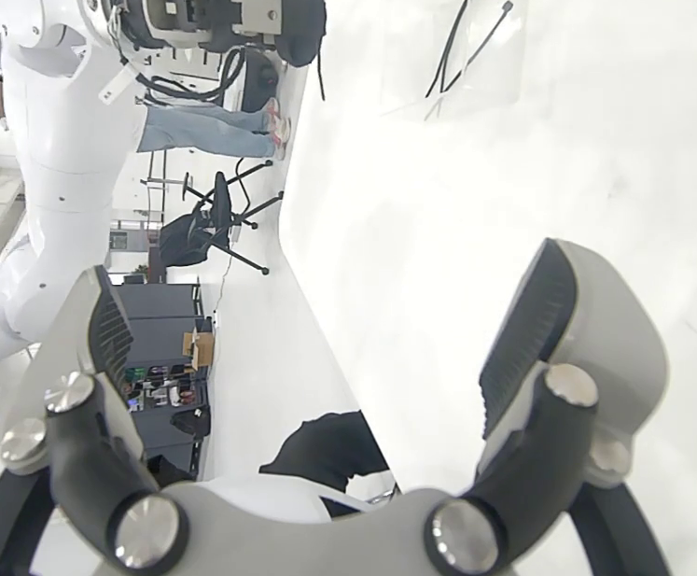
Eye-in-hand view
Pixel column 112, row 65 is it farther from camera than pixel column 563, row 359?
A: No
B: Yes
B
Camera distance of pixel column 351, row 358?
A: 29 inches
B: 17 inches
B
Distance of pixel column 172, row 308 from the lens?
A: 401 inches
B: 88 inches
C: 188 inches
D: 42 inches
C
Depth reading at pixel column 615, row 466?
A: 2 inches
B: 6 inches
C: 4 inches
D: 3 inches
D
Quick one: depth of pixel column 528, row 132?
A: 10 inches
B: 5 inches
A
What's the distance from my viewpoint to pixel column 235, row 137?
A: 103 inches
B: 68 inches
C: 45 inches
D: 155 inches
A
